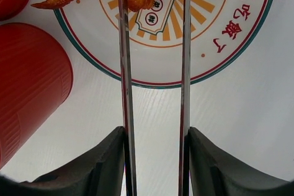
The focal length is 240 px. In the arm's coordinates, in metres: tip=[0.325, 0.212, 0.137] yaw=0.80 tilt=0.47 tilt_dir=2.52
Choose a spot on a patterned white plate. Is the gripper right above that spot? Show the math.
Patterned white plate: at (237, 22)
Where the gripper would land: (164, 76)
Gap right in the picture ≈ 0.067 m
Gap up in the picture ≈ 0.053 m
Picture right, in the arm's axes = (cos(yaw), sin(yaw)) = (cos(0.80), sin(0.80)) = (0.697, 0.717)
Picture up, in the arm's axes = (-sin(yaw), cos(yaw)) = (-0.717, 0.697)
Move = gap right × picture right + gap up × picture up = 0.067 × (0.697, 0.717) + 0.053 × (-0.717, 0.697) = (0.009, 0.085) m
Goal = tip + move = (0.325, 0.212) + (0.009, 0.085) = (0.334, 0.297) m
Distance to move = √(0.009² + 0.085²) = 0.085 m
Lined up (within 0.02 m)? 0.085 ≥ 0.02, so no
